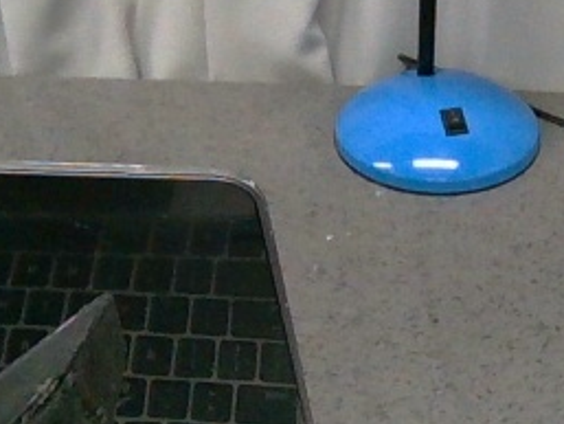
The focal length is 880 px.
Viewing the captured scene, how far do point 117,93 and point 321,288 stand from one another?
0.917 feet

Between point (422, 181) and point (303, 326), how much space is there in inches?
5.42

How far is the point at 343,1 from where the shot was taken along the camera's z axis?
2.119ft

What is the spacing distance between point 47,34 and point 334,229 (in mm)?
310

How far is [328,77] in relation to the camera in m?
0.68

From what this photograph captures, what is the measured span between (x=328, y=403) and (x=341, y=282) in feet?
0.28

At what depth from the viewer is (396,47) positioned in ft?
2.14

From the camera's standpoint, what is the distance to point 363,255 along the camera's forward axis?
1.671 ft

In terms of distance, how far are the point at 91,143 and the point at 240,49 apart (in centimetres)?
13.2

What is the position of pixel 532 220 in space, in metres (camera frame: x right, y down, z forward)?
(0.152, 0.006, 0.523)

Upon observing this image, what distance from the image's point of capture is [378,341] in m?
0.45

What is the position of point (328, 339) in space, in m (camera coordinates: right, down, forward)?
(0.025, 0.065, 0.458)

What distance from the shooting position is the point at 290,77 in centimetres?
67.7

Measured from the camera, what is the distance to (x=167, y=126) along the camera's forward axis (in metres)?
0.64

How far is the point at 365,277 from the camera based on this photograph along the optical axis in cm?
49.3

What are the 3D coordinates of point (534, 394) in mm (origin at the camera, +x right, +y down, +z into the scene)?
(120, 87, 415)

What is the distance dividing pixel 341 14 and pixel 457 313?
0.28 m

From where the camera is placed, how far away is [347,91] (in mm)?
666
